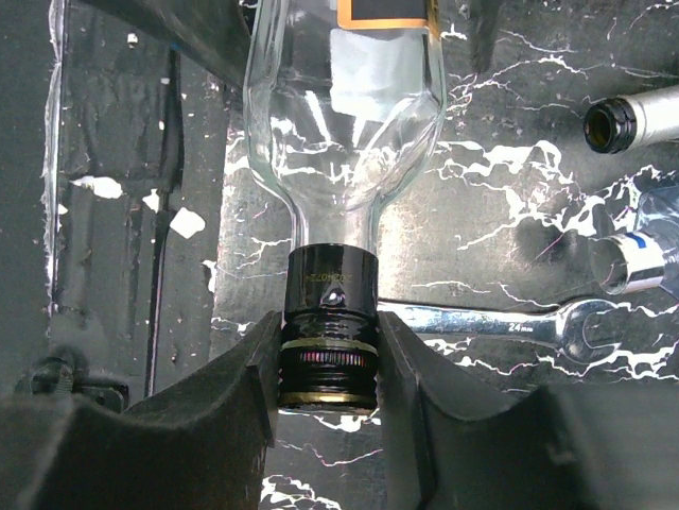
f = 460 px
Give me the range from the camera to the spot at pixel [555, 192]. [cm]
Approximately 31 centimeters.

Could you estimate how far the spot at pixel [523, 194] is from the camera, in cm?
About 30 centimeters.

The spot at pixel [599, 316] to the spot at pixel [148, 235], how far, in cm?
Looks like 31 centimeters.

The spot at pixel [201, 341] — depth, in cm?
It's about 31 centimeters away.

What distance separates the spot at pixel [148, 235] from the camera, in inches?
Looks like 12 inches.

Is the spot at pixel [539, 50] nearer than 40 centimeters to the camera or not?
Yes.

